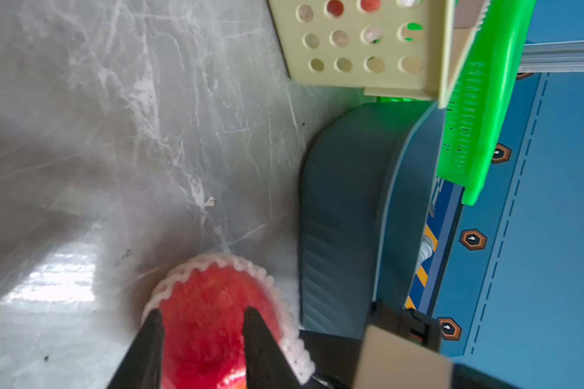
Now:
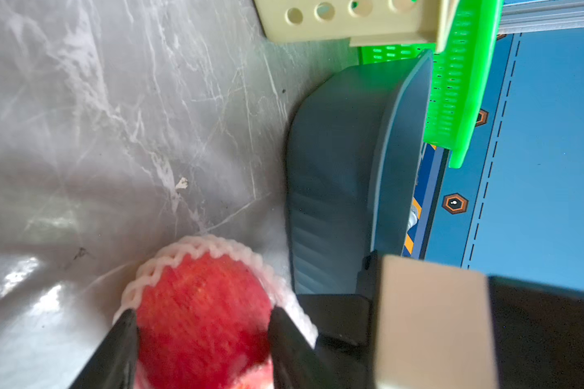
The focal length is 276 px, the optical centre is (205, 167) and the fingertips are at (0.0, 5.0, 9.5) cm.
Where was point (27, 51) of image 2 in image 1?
[107, 95]
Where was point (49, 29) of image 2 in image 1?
[124, 78]
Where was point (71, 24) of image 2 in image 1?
[140, 74]
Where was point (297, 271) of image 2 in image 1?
[306, 291]
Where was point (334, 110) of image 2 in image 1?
[347, 145]
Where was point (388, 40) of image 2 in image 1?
[398, 94]
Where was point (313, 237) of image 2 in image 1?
[321, 260]
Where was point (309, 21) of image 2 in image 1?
[329, 70]
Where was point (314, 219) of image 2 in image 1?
[323, 244]
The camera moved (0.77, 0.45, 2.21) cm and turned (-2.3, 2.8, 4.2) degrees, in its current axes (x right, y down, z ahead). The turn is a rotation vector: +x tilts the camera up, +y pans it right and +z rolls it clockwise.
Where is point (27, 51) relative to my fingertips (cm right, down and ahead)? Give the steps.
Match in image 1: (107, 95)
Lens distortion: small
With the camera's turn undone = (107, 95) rotated by (2.3, -2.8, -4.2) degrees = (85, 90)
Shift in x = 85 - 27 = 58 px
Pixels from centre = 85 - 205 = -120 px
Depth = (focal length * move right - pixels from centre * move ahead) / shift = (276 * 0.77 - (-120) * 2.21) / 58 = (212.52 - (-265.2)) / 58 = 477.72 / 58 = 8.2 cm
Right of the camera ≈ -5.3 cm
Down from the camera ≈ -3.2 cm
From the fingertips = (right, down, depth) - fingertips = (-5.3, -3.2, 8.2) - (0.0, 5.0, 9.5) = (-5.3, -8.2, -1.3) cm
Between the fingers? no
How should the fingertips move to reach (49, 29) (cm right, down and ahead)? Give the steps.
Match in image 1: (124, 78)
Lens distortion: small
With the camera's turn undone = (124, 78) rotated by (2.3, -2.8, -4.2) degrees = (101, 71)
Shift in x = 101 - 49 = 52 px
Pixels from centre = 101 - 205 = -104 px
Depth = (focal length * move right - pixels from centre * move ahead) / shift = (276 * 0.77 - (-104) * 2.21) / 52 = (212.52 - (-229.84)) / 52 = 442.36 / 52 = 8.5 cm
Right of the camera ≈ -4.8 cm
Down from the camera ≈ -4.0 cm
From the fingertips = (right, down, depth) - fingertips = (-4.8, -4.0, 8.5) - (0.0, 5.0, 9.5) = (-4.8, -9.0, -1.0) cm
Between the fingers? no
